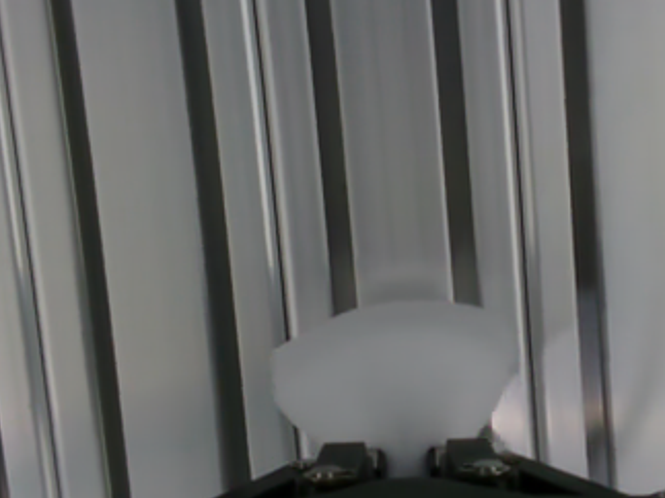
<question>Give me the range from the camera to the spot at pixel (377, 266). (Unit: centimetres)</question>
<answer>30.0 centimetres</answer>
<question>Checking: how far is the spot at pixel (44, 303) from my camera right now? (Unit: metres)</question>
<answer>0.312 metres</answer>
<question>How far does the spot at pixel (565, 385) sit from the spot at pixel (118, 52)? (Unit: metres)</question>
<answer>0.178 metres</answer>
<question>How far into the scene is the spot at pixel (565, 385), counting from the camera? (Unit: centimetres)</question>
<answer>30.0 centimetres</answer>
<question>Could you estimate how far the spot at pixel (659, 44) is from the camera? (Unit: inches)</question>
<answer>11.0 inches</answer>
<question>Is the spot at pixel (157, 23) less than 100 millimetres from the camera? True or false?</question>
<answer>false</answer>
